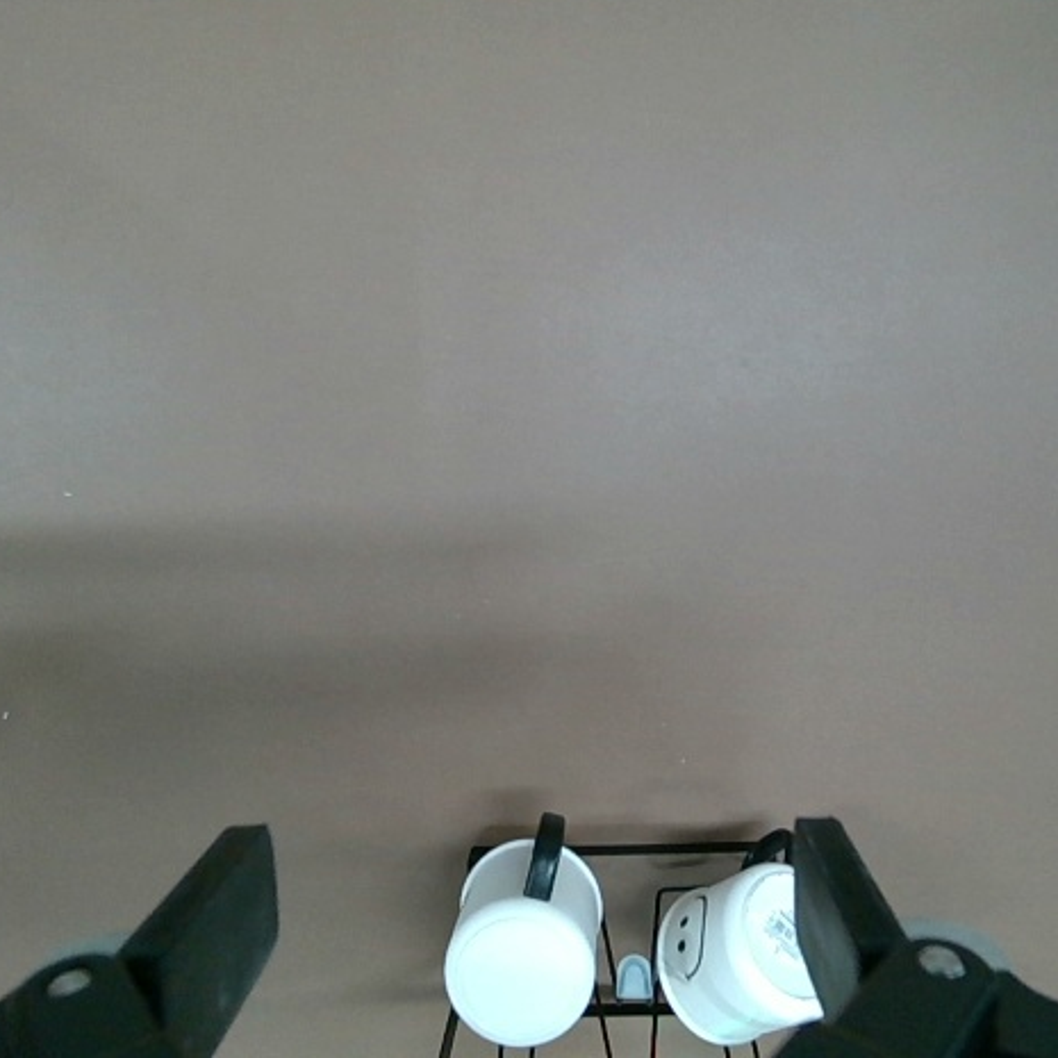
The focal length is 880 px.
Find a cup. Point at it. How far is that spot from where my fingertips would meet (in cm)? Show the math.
Where the fingertips would meet: pixel (537, 836), depth: about 16.4 cm
Cup: pixel (531, 908), depth: about 51.0 cm
Ahead = object depth - fingertip depth = 51.0 - 16.4 = 34.6 cm
Right of the fingertips: about -2.6 cm
Down from the fingertips: about 16.9 cm
Straight-line distance = sqrt(ahead^2 + right^2 + down^2) = sqrt(34.6^2 + (-2.6)^2 + 16.9^2) = 38.6 cm
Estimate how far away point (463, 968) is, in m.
0.506
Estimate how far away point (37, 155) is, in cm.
58.7
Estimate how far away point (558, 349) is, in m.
0.603
